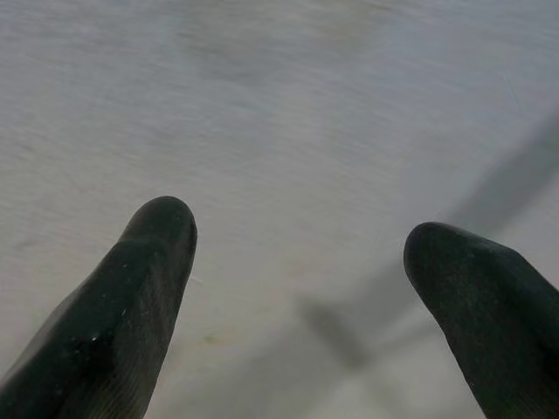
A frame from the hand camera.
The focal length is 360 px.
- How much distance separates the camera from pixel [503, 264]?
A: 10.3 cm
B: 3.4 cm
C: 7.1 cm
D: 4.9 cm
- C
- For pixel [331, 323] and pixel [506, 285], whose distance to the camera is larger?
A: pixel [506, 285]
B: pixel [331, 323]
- B
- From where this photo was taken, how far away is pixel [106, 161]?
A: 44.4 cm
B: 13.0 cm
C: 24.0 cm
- B
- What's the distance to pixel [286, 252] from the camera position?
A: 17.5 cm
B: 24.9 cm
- A
